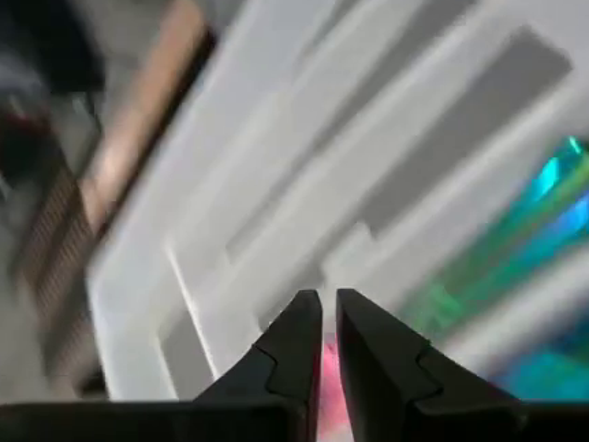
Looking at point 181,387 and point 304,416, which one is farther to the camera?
point 181,387

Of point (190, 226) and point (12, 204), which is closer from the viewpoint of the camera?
point (190, 226)

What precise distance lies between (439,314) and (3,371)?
404.3 cm

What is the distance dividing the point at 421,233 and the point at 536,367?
0.260 ft

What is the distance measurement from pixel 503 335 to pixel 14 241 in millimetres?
4103

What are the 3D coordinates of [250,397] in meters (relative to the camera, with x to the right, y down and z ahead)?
(-0.006, 0.023, 0.056)

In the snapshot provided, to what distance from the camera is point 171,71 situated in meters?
0.433

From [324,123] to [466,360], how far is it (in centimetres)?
15.4

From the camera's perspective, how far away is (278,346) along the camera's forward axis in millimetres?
72

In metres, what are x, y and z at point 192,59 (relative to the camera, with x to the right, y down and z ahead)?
(-0.093, -0.146, 0.405)

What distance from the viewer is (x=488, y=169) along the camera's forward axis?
0.667 ft

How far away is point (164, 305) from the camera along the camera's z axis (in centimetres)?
37.5

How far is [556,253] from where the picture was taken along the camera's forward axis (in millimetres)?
184

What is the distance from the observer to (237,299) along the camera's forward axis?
0.288 metres

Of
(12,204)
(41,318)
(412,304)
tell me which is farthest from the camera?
(12,204)

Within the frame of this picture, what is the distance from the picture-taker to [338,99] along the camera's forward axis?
0.866 feet

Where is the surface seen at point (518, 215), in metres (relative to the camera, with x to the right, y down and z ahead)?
(0.100, -0.002, 0.198)

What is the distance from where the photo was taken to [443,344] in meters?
0.212

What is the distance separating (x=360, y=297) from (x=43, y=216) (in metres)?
3.559

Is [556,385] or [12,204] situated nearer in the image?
[556,385]

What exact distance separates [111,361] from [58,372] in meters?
2.751

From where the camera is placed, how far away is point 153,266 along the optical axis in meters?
0.349

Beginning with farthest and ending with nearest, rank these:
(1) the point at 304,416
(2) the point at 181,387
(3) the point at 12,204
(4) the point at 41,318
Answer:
(3) the point at 12,204
(4) the point at 41,318
(2) the point at 181,387
(1) the point at 304,416
